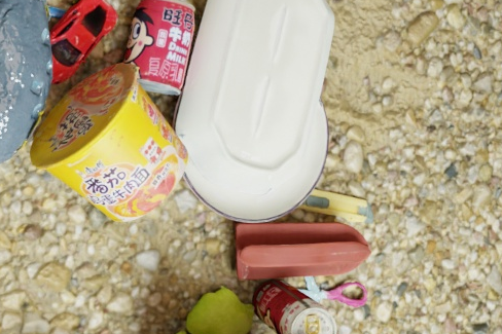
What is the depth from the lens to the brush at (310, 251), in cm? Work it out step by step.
Edges: (236, 252), (369, 248)
Actual span across the view ≈ 14.7 cm
Span in the image = √((369 − 236)² + (252 − 248)²) = 133 px
Focal length ≈ 940 px
Distance from the camera = focal length × actual span ÷ span in the image = 940 × 14.7 ÷ 133 = 103.9 cm
